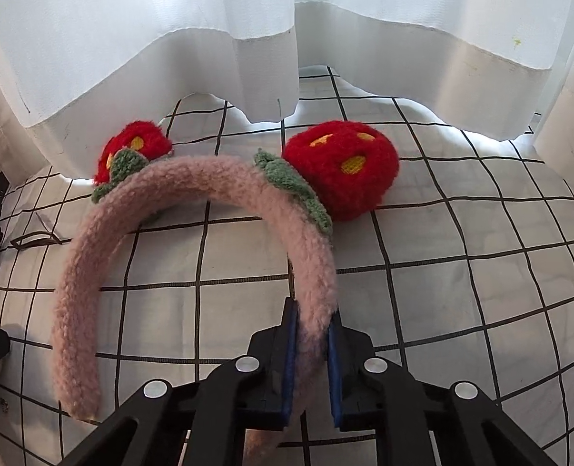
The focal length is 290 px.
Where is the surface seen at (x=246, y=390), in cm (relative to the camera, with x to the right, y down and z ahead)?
(-1.2, 4.3, 7.2)

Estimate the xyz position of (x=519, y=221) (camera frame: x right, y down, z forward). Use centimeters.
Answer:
(14.5, -0.8, 14.2)

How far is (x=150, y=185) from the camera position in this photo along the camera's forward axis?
5.80 inches

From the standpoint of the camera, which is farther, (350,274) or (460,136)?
(460,136)

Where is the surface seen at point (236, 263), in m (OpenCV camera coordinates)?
(-0.025, 0.015, 0.146)

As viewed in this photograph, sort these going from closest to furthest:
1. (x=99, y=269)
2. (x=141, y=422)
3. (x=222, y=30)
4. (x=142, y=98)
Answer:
(x=141, y=422), (x=99, y=269), (x=222, y=30), (x=142, y=98)

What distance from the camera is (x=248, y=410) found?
6.5 cm

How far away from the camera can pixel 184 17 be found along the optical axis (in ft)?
0.592

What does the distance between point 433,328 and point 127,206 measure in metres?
0.169

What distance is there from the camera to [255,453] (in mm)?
87

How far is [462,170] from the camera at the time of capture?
0.167 meters

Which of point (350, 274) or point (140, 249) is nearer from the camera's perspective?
point (350, 274)

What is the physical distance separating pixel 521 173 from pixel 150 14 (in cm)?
30.5

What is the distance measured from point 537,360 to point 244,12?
0.848ft

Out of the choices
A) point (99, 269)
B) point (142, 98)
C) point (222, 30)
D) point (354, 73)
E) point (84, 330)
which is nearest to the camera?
point (84, 330)

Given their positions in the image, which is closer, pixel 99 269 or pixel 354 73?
pixel 99 269

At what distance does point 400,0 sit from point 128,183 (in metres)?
0.216

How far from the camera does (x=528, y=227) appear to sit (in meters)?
0.139

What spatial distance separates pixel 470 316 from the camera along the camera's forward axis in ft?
0.384

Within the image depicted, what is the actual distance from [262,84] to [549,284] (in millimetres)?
226

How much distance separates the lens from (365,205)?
13.5cm

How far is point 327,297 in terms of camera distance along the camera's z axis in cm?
10.7

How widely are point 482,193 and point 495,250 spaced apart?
4.2 cm
